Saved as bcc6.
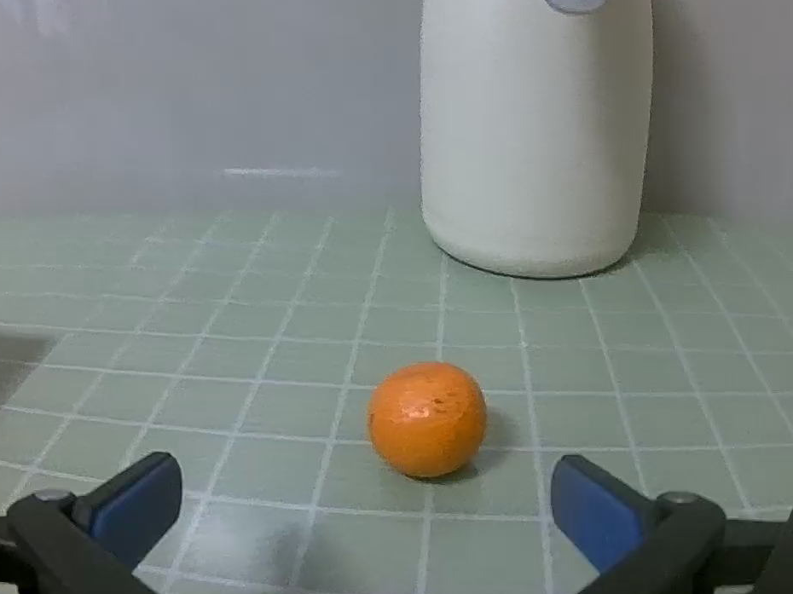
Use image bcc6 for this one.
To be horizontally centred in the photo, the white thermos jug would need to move left.
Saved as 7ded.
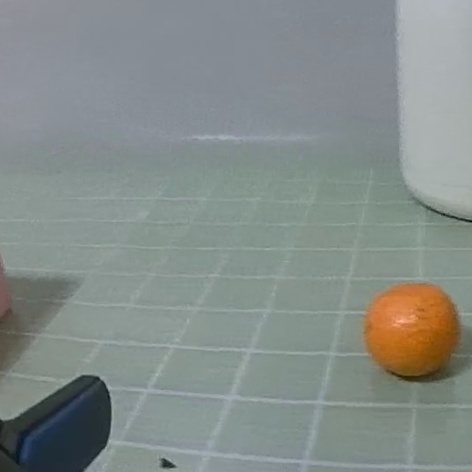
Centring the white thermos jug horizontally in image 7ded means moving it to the left.
